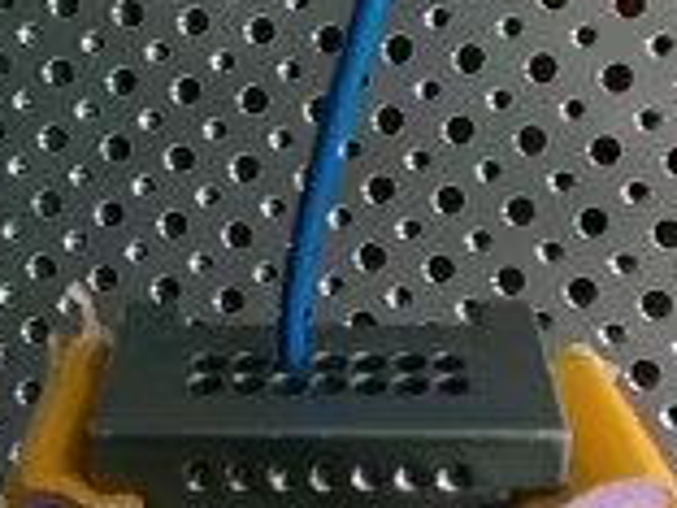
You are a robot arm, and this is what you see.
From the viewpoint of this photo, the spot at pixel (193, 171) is 382 millimeters away.
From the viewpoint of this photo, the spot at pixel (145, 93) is 380 millimeters away.
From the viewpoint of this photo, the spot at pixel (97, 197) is 389 millimeters away.
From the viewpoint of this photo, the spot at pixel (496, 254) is 369 millimeters away.
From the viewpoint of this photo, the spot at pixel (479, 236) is 374 millimeters away.
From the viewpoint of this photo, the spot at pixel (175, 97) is 379 millimeters away.
